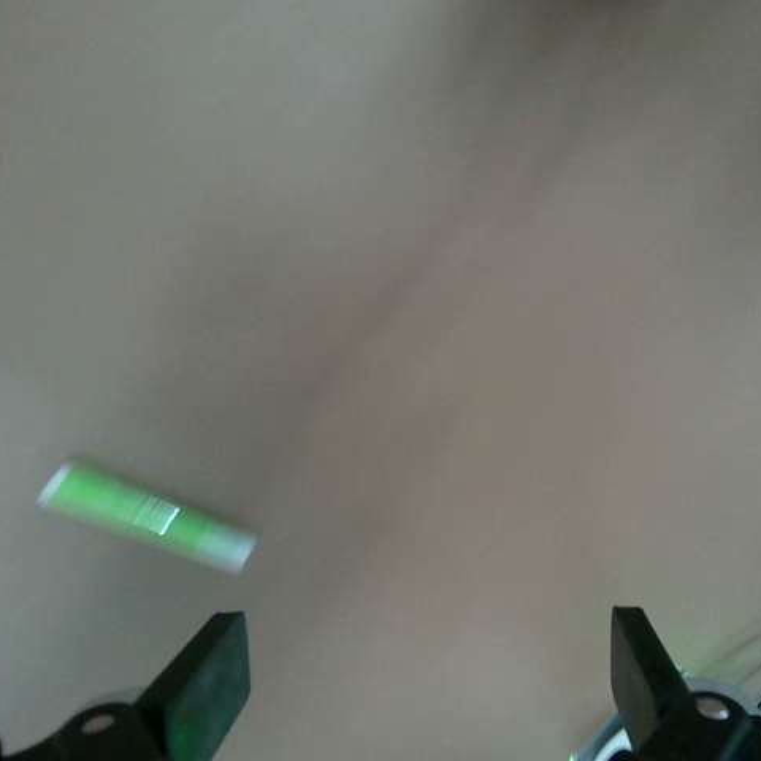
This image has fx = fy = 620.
How far are you from the light green pen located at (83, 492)? Measure from the fingertips. Measure in mm.
327
